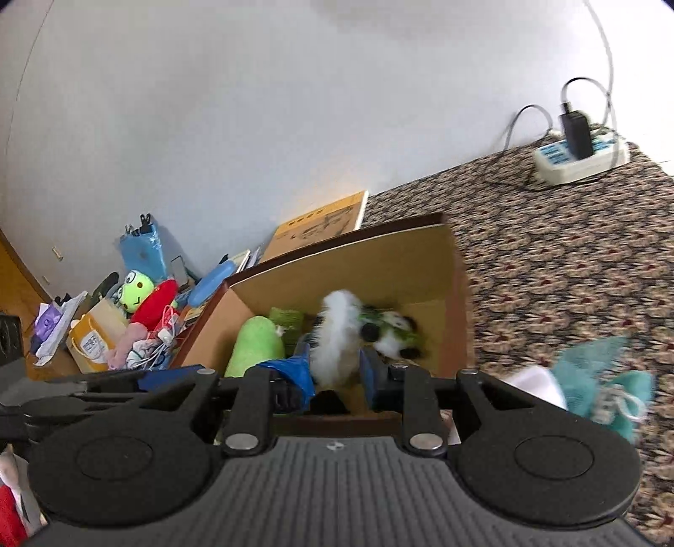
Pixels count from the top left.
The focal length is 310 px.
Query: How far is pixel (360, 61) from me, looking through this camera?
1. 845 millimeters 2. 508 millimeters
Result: 2.
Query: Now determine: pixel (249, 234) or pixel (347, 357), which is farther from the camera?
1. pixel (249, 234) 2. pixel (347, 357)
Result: 1.
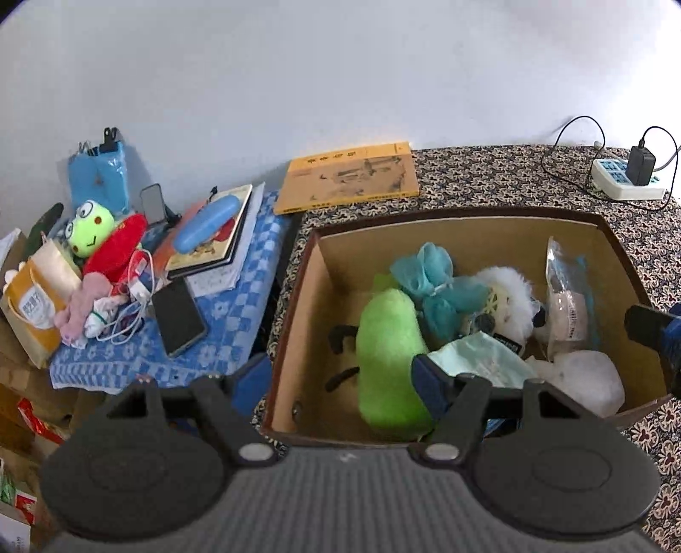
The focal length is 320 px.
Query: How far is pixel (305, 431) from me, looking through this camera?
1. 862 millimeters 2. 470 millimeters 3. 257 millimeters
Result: 3.
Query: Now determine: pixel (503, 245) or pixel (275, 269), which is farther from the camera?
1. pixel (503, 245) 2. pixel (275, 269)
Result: 2.
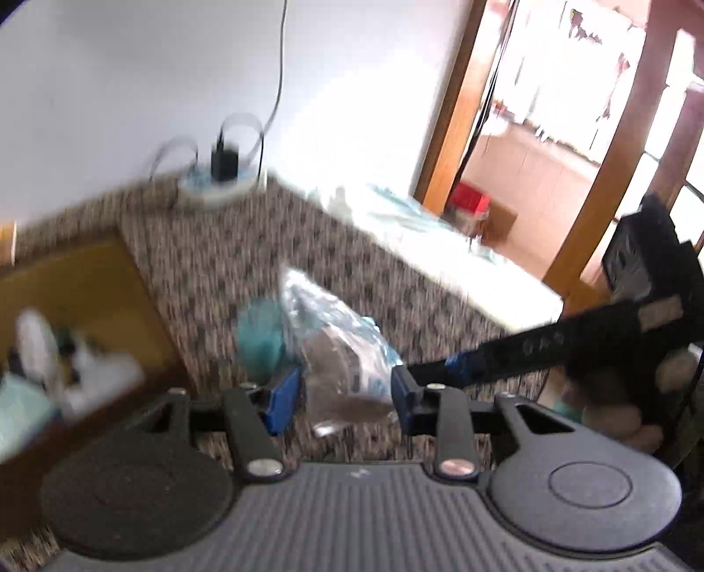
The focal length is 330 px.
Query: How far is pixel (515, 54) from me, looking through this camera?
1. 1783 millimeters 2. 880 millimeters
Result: 1.
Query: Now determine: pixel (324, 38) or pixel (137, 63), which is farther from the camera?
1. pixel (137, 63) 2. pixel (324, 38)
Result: 2.
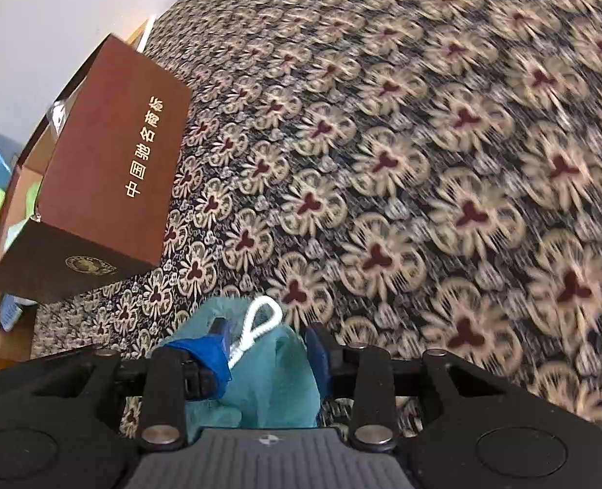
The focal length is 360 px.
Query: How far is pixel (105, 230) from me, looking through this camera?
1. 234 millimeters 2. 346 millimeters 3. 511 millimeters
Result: 1.
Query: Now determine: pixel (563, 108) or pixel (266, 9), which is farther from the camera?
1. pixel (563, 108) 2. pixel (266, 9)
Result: 2.
